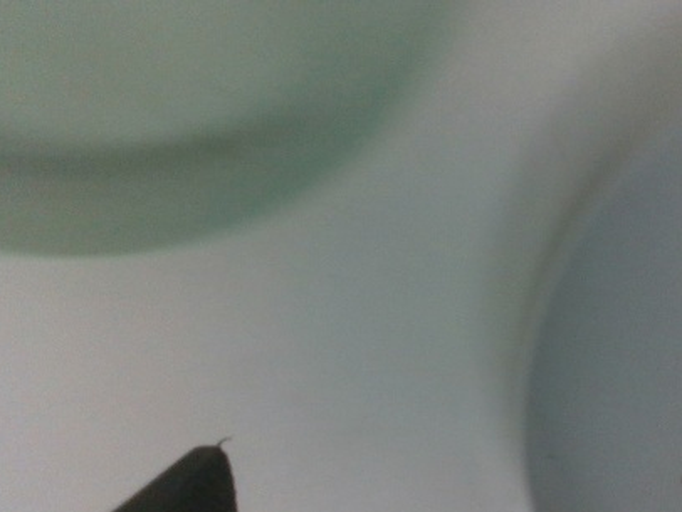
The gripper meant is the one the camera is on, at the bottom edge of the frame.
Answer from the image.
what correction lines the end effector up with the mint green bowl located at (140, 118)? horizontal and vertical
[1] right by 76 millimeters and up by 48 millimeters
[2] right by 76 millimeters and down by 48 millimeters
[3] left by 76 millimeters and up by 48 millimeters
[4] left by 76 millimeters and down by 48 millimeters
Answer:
[3]
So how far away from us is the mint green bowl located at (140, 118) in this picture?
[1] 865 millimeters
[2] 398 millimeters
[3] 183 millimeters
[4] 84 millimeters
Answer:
[3]
